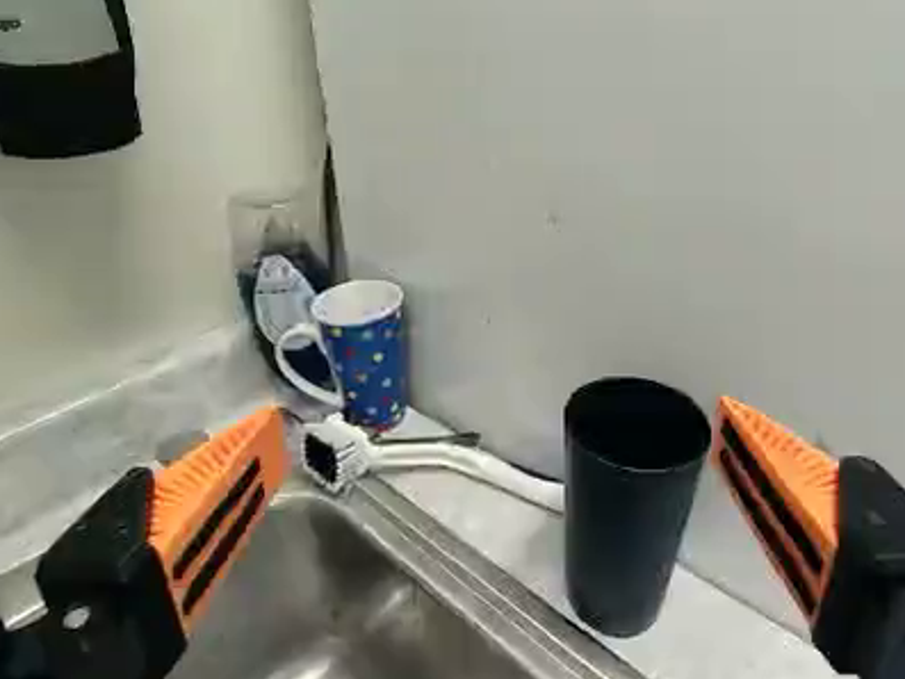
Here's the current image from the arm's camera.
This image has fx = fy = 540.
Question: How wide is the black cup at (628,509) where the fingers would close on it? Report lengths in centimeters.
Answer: 7.9

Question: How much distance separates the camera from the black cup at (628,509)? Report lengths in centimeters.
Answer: 32.0

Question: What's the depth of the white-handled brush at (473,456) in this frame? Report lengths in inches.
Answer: 20.2

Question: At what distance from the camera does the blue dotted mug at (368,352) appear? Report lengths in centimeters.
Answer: 52.0

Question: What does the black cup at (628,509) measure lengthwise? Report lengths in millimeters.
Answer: 182

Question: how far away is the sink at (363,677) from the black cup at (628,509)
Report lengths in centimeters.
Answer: 38.4

